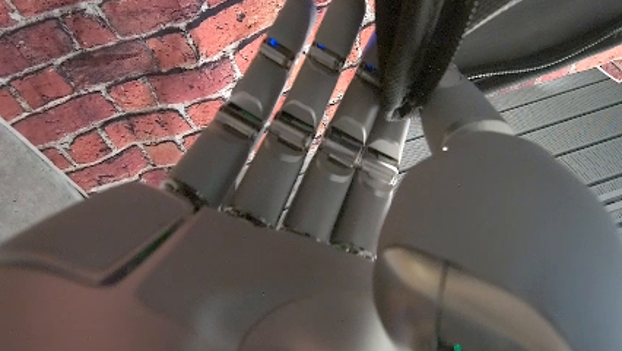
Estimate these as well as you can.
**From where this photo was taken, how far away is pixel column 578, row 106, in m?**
1.673 meters

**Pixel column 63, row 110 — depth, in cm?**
70.8 centimeters

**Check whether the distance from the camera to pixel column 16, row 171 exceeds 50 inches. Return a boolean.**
false

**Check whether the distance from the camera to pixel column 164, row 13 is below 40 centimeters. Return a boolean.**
false

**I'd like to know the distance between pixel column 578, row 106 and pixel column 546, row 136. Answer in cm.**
33.5 centimeters

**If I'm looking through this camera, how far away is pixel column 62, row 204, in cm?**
80.3 centimeters

